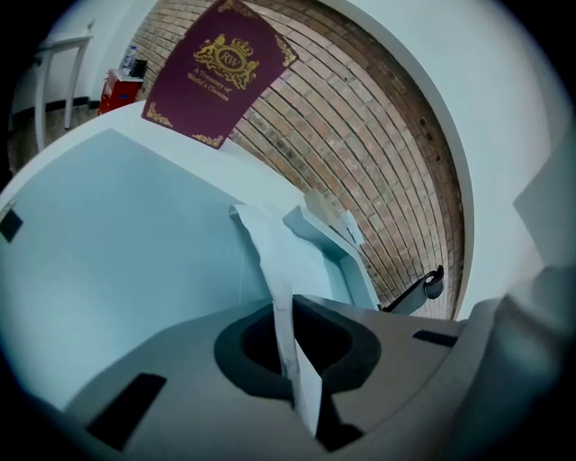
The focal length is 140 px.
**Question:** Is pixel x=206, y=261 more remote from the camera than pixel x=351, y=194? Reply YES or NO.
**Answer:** NO

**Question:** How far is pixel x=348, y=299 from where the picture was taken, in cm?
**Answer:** 23.3 cm from the camera.

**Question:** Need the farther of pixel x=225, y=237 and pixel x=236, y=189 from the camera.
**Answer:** That's pixel x=236, y=189.

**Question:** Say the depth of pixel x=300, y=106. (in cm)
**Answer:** Approximately 43.7 cm.

